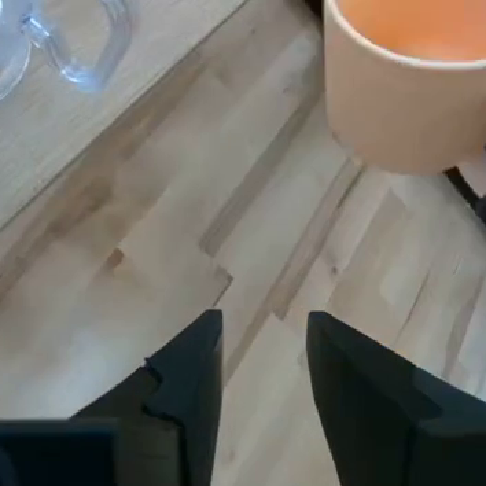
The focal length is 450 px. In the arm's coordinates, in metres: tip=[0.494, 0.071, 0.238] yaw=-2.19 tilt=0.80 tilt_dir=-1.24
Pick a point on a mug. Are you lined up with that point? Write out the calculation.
Mug: pixel (429, 83)
Spot straight below the gripper: (71, 358)
Offset right in the image ≈ 0.059 m
Offset up in the image ≈ 0.083 m
Image right, in the arm's axes = (cos(yaw), sin(yaw)) = (cos(-2.19), sin(-2.19)) = (-0.580, -0.814)
Image up, in the arm's axes = (-sin(yaw), cos(yaw)) = (0.814, -0.580)
Move = offset right × image right + offset up × image up = 0.059 × (-0.580, -0.814) + 0.083 × (0.814, -0.580) = (0.033, -0.096) m
New position = tip + move = (0.494, 0.071) + (0.033, -0.096) = (0.527, -0.025) m
Distance to move = √(0.033² + (-0.096)²) = 0.102 m
Lined up (within 0.02 m)? 0.102 ≥ 0.02, so no
